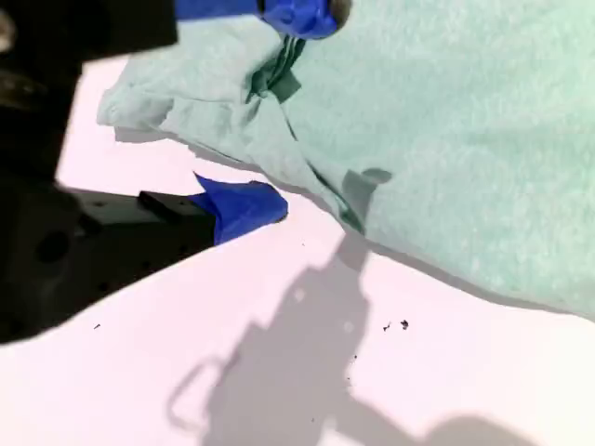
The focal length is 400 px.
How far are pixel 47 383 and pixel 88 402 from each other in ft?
0.117

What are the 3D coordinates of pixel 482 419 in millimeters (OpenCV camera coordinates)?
(50, 69, 125)

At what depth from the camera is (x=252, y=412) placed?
0.162 m

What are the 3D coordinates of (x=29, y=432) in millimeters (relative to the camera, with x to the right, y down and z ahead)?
(-154, 128, 219)

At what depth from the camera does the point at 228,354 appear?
0.569 ft

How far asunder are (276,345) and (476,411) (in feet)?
0.249

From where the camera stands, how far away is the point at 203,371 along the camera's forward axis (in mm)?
177

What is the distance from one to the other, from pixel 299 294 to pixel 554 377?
9.0cm

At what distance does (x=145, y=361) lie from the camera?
0.194 meters

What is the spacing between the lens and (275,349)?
163 mm

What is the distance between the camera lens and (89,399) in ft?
0.676

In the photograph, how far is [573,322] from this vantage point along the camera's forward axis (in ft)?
0.392

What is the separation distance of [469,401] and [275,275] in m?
0.086

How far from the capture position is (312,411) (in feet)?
0.494

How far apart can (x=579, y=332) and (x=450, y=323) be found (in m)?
0.035

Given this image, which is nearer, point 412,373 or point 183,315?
point 412,373

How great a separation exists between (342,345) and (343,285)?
2.4cm

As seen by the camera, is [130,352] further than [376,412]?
Yes

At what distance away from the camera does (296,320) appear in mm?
162

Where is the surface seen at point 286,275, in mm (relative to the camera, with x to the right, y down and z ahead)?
(-13, 28, 168)

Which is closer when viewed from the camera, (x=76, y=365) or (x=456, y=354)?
(x=456, y=354)
